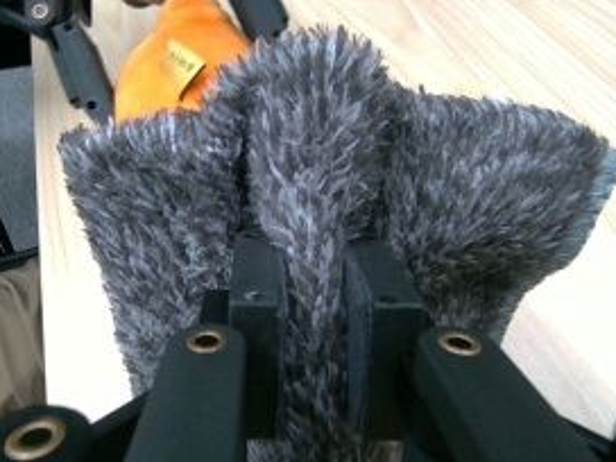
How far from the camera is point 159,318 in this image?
0.306ft

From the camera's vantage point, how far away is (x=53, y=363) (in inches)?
8.24

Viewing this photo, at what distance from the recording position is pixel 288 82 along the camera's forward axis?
82mm

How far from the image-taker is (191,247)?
0.09 m

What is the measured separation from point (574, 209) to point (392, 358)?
1.77 inches

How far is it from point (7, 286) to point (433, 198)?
342 mm

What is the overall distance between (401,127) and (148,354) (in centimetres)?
6.6

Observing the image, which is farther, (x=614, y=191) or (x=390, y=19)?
(x=390, y=19)

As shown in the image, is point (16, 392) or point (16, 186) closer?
point (16, 392)

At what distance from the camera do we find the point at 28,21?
0.488 feet

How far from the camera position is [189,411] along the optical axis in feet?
0.18

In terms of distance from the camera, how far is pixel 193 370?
6.1 centimetres

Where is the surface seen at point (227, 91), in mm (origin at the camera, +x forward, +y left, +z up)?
(84, 14, 24)

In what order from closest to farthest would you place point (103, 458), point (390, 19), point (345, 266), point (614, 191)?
point (103, 458)
point (345, 266)
point (614, 191)
point (390, 19)

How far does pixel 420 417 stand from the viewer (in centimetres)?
7.1

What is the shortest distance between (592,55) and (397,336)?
0.29 m

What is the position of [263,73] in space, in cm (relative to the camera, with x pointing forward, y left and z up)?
(8.2, 0.8, 2.7)

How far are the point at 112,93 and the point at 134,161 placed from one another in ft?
0.27

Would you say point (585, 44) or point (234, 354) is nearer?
point (234, 354)

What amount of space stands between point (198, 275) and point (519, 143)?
0.204 ft

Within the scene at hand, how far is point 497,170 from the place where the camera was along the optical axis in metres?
0.09

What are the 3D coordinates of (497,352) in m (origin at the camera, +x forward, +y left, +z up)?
(0.070, -0.026, -0.017)

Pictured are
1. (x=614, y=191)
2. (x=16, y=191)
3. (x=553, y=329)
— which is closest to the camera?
(x=553, y=329)
